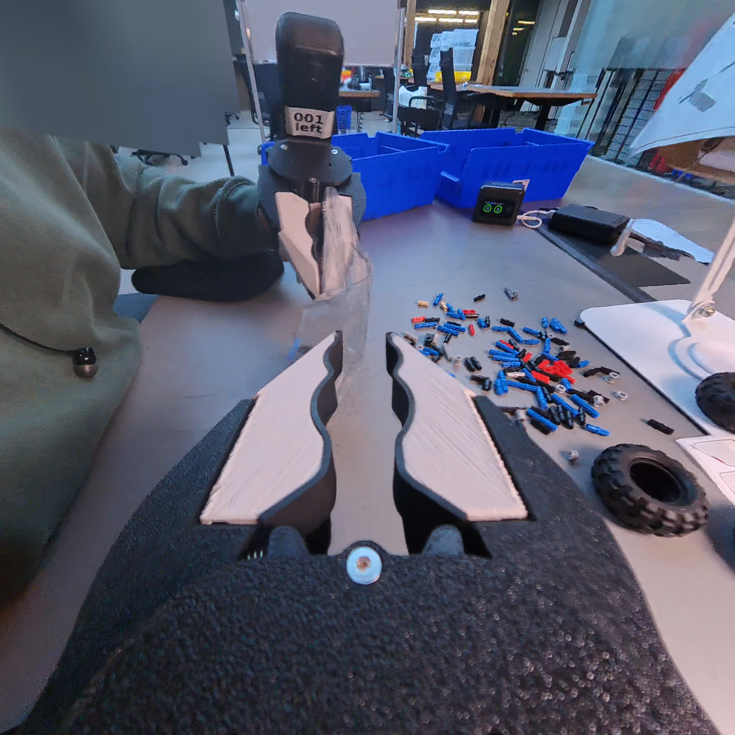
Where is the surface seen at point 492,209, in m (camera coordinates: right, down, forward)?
(0.222, -0.280, 0.547)

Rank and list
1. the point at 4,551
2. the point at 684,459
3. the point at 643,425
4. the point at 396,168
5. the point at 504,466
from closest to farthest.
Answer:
the point at 504,466 < the point at 4,551 < the point at 684,459 < the point at 643,425 < the point at 396,168

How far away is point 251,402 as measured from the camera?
0.306 ft

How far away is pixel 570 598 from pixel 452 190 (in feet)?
2.298

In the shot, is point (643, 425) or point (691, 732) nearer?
point (691, 732)

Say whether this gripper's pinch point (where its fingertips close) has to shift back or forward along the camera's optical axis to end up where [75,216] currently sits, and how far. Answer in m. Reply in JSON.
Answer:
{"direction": "forward", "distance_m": 0.121}

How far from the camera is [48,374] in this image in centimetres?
20.9

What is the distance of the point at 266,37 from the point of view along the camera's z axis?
180.0 cm

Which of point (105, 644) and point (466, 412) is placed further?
point (466, 412)

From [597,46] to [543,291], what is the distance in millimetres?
6287

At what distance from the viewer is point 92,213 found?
290mm

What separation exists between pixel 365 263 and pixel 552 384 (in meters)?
0.199

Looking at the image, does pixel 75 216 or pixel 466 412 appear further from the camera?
pixel 75 216

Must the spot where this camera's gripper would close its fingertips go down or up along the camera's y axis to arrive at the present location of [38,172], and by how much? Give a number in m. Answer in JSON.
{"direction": "up", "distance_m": 0.139}

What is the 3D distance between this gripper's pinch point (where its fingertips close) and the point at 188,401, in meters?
0.191

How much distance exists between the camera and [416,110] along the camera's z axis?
2.145 m

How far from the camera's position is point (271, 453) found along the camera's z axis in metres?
0.077

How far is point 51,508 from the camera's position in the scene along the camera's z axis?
184 millimetres

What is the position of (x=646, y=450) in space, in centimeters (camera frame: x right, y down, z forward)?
(18.2, 5.4, 20.1)

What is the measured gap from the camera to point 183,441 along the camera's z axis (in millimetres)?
233

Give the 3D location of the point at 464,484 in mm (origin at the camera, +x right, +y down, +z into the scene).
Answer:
(22, 26, 70)

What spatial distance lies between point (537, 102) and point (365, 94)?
1.503 metres

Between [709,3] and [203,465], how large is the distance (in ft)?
18.778

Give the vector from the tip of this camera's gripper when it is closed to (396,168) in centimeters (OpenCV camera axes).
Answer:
(5.0, -32.9, 38.0)

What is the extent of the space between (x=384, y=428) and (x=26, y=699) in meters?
0.220

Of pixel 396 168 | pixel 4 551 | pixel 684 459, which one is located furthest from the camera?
pixel 396 168

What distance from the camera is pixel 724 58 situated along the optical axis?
0.244m
